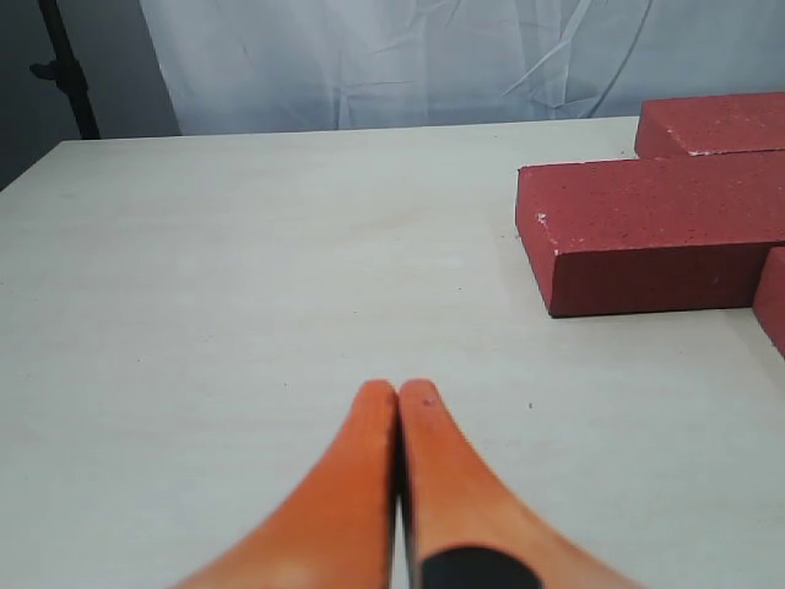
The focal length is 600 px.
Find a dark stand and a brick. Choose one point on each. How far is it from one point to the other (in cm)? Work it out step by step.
Dark stand: at (66, 66), depth ≈ 71.0 cm
Brick: at (662, 233), depth ≈ 36.8 cm
Difference in the image plane ≈ 58.1 cm
Depth difference = 71.0 − 36.8 = 34.2 cm
Distance = √(difference in the image plane² + depth difference²) = √(58.1² + 34.2²) = 67.4 cm
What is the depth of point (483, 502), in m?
0.075
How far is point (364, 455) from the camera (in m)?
0.087
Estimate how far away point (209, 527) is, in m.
0.283
